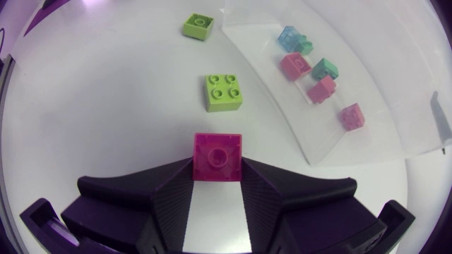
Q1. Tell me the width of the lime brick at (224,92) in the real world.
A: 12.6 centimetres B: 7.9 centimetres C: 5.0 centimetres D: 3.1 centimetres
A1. D: 3.1 centimetres

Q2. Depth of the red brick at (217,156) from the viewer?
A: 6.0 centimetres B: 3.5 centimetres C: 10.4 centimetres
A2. C: 10.4 centimetres

